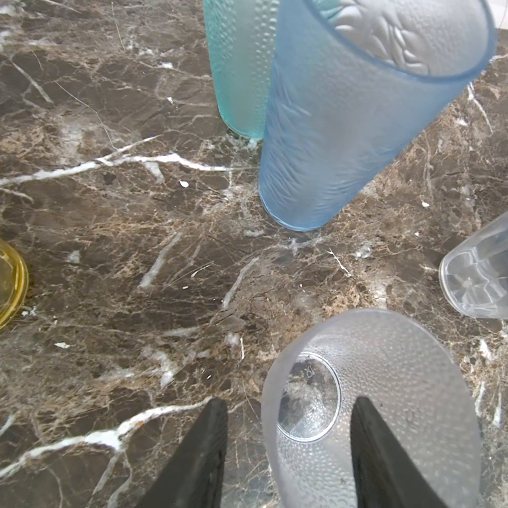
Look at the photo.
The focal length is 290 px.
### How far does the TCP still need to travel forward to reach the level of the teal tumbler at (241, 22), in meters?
0.120 meters

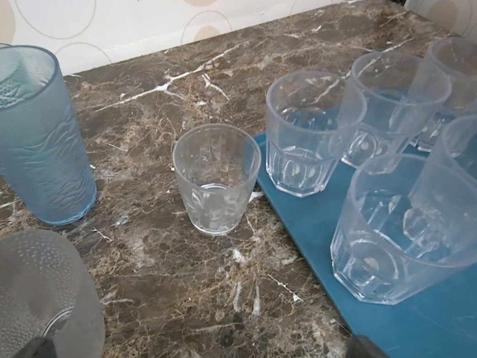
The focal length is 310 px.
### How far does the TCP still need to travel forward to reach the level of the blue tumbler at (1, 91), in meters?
0.198 meters

